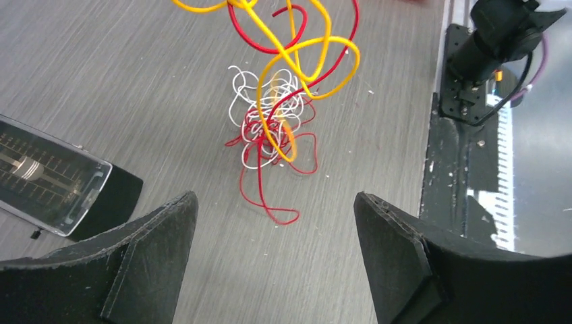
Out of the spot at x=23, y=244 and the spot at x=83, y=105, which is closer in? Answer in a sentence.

The spot at x=23, y=244 is closer.

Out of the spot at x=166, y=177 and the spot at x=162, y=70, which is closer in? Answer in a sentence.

The spot at x=166, y=177 is closer.

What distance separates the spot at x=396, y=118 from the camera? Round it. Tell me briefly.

43 centimeters, roughly.

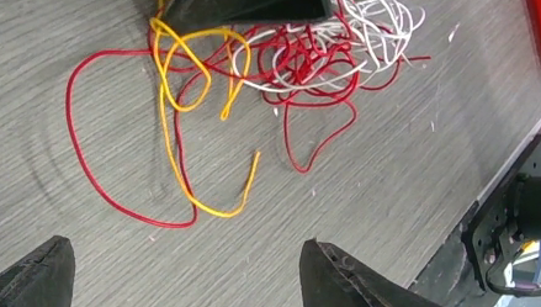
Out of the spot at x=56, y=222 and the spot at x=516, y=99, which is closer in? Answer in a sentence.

The spot at x=56, y=222 is closer.

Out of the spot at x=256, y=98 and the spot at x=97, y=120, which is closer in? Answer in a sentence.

The spot at x=97, y=120 is closer.

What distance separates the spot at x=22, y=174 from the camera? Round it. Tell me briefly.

22 centimeters, roughly.

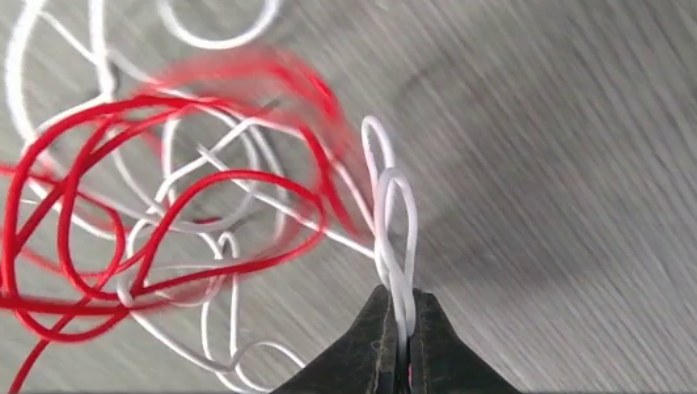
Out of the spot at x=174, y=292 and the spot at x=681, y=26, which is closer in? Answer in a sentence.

The spot at x=681, y=26 is closer.

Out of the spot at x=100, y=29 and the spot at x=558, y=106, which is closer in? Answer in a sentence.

The spot at x=558, y=106 is closer.

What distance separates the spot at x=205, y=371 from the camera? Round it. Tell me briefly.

20 centimeters, roughly.

